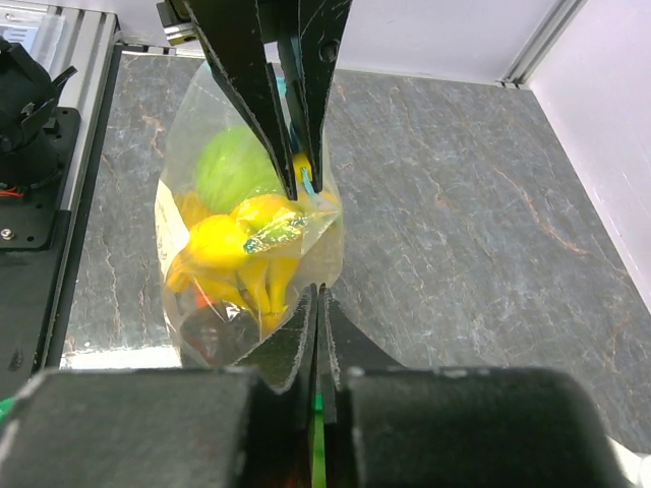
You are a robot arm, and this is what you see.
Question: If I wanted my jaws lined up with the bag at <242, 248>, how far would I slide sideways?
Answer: left by 4.4 centimeters

